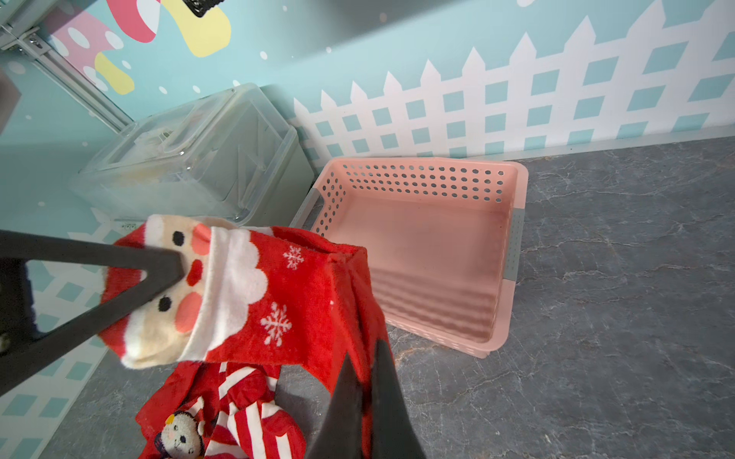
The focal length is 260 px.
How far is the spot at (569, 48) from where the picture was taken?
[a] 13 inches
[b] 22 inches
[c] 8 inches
a
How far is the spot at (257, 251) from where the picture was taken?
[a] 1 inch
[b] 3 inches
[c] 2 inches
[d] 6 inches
d
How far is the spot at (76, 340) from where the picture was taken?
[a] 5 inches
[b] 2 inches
a
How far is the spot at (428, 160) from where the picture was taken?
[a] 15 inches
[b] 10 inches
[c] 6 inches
a
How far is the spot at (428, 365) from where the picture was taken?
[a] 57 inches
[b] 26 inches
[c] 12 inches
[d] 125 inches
c
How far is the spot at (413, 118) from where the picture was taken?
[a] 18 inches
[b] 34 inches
a
